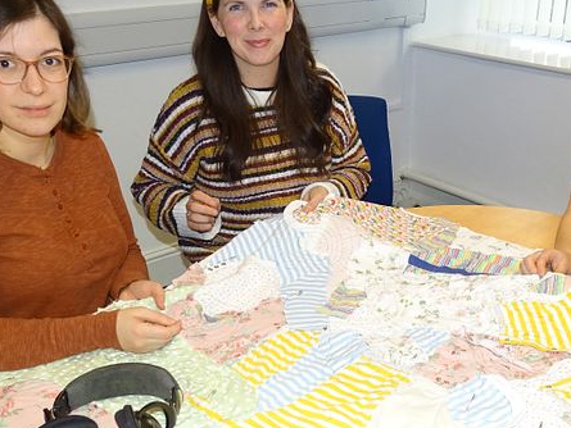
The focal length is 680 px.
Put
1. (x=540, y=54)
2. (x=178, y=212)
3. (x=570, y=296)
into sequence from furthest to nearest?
(x=540, y=54)
(x=178, y=212)
(x=570, y=296)

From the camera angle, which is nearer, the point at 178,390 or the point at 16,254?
the point at 178,390

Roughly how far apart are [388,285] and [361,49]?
237 cm

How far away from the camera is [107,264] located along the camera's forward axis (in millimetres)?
1601

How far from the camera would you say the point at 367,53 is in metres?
3.59

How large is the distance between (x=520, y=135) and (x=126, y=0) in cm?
197

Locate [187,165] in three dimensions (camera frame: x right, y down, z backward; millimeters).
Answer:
(-279, -138, -1986)

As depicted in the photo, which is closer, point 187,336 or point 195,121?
point 187,336

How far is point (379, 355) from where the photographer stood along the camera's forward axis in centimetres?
119

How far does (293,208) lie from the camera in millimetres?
1598

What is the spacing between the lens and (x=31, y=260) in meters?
1.46

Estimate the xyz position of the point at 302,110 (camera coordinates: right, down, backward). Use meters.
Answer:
(0.05, -0.30, -1.98)

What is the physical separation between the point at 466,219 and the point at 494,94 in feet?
5.95

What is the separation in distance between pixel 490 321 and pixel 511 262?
30 cm

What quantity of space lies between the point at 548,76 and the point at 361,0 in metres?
0.97

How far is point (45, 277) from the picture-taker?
58.4 inches

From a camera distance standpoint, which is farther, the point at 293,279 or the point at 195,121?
the point at 195,121

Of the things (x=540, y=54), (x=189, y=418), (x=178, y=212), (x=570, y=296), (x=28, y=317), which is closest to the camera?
(x=189, y=418)

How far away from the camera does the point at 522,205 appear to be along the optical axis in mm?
3513

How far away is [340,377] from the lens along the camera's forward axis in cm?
114

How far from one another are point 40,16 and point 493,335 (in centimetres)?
107

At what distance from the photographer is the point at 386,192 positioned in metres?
2.41

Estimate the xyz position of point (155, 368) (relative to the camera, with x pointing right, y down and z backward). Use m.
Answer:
(-0.21, 0.25, -1.11)
